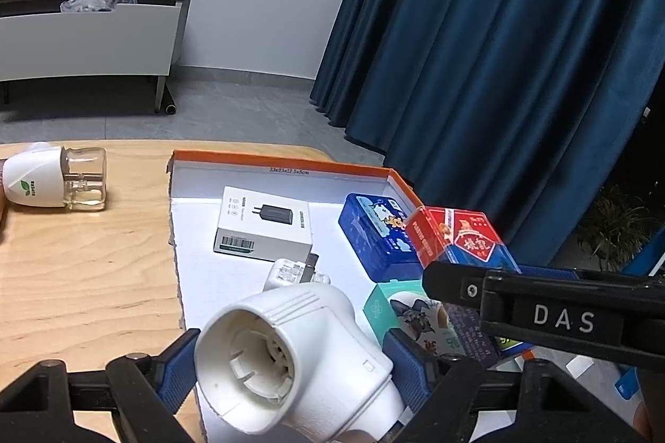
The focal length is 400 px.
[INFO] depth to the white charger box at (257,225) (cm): 30.2
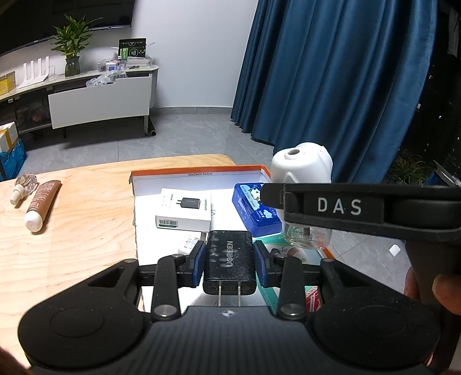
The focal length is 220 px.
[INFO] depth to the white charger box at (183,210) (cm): 28.3
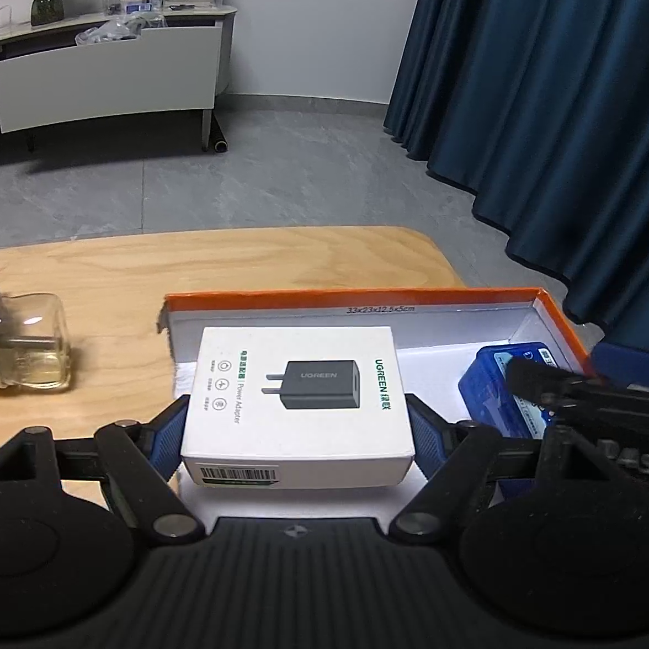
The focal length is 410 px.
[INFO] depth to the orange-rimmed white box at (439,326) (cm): 22.6
